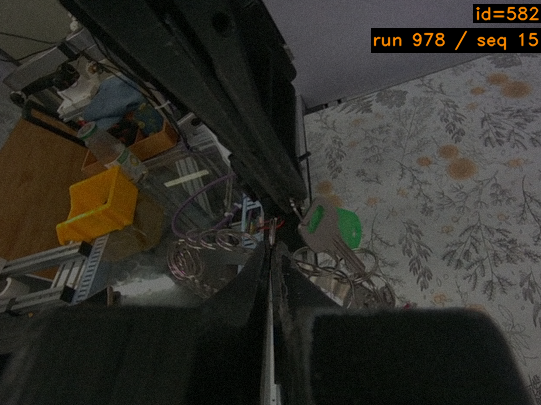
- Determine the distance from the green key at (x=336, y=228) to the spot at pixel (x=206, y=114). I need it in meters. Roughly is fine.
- roughly 0.08 m
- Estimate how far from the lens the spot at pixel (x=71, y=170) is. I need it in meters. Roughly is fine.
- roughly 2.12 m
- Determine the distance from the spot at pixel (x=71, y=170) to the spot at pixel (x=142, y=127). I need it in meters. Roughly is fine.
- roughly 1.56 m
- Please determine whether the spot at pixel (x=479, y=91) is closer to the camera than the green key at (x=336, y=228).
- no
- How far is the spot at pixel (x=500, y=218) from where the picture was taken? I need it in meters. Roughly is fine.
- roughly 0.43 m
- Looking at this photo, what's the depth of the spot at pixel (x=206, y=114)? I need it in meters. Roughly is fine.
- roughly 0.15 m
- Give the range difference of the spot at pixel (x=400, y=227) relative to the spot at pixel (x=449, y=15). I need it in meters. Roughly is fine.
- roughly -0.14 m
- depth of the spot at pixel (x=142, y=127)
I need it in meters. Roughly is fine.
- roughly 0.87 m
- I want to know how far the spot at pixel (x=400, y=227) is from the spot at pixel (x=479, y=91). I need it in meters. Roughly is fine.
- roughly 0.30 m
